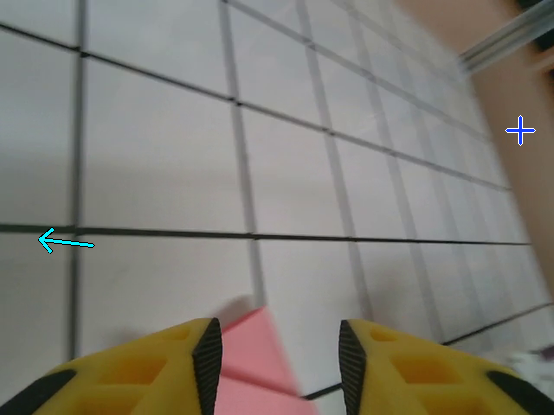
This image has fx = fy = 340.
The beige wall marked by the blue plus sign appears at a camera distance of 0.68 m.
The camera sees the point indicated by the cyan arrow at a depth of 0.14 m.
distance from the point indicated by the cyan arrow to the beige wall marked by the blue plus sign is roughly 0.81 m
